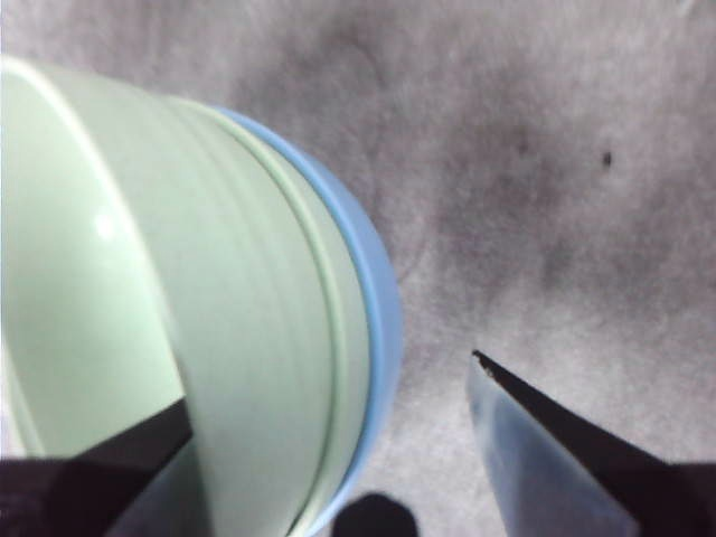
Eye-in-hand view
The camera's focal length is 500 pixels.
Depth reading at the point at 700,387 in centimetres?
around 13.8 cm
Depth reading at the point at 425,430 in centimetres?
around 17.9 cm
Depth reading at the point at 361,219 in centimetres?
around 14.6 cm
